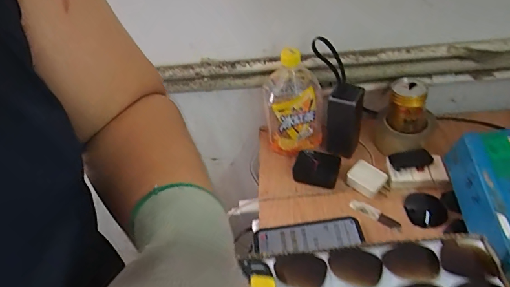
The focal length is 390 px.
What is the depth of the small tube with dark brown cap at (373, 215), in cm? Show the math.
Opposite edges: (350, 201), (401, 227)
Physical size ≈ 9.1 cm
Size in pixels = √((401 − 350)² + (227 − 201)²) = 57 px
Depth = focal length × physical size / size in pixels = 390 × 9.1 / 57 = 62.3 cm
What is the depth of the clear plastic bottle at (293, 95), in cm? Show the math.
Opposite edges: (286, 46), (298, 152)
Physical size ≈ 18.2 cm
Size in pixels = √((298 − 286)² + (152 − 46)²) = 107 px
Depth = focal length × physical size / size in pixels = 390 × 18.2 / 107 = 66.3 cm
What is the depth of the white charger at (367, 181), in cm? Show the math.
Opposite edges: (350, 168), (381, 188)
Physical size ≈ 6.2 cm
Size in pixels = √((381 − 350)² + (188 − 168)²) = 37 px
Depth = focal length × physical size / size in pixels = 390 × 6.2 / 37 = 65.4 cm
